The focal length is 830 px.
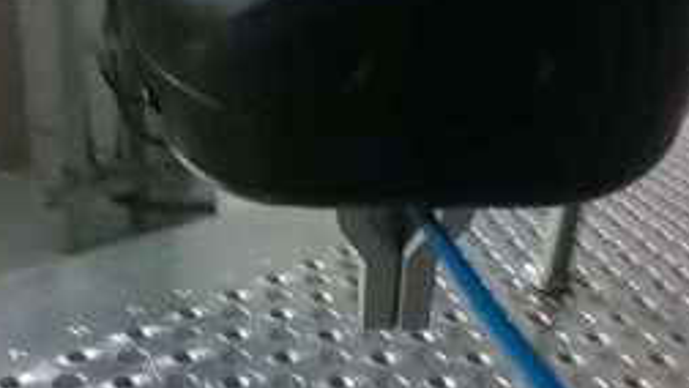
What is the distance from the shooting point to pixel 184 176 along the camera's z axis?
7.046 ft

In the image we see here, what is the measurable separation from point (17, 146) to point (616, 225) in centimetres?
246.8

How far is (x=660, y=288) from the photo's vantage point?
305 millimetres

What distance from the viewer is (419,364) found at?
0.234 meters

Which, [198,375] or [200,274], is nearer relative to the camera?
[198,375]

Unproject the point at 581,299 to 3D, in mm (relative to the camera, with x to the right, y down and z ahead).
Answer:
(82, 37, 288)

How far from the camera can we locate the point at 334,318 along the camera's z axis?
260 mm

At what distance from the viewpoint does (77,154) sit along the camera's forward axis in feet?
6.503

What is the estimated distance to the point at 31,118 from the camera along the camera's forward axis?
2.563 m

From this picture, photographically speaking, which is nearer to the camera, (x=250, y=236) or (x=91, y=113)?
(x=250, y=236)

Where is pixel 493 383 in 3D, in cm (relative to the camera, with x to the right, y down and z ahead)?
(4.2, 5.3, 22.9)

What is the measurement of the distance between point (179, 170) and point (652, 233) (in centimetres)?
186.3

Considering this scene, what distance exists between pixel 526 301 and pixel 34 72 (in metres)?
2.450

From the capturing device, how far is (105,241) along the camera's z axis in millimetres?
2111

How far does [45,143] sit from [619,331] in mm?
2495

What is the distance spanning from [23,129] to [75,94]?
705 millimetres

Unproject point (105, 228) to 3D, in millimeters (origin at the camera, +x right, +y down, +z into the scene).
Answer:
(-612, 88, 2121)

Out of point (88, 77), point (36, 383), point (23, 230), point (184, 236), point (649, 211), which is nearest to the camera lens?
point (36, 383)

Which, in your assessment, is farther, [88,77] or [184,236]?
[88,77]

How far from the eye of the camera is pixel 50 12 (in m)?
1.921

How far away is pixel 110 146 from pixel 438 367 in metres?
1.976

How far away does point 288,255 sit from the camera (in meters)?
0.306

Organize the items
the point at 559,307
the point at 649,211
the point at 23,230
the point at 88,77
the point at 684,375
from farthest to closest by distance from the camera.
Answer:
the point at 23,230 > the point at 88,77 > the point at 649,211 > the point at 559,307 > the point at 684,375
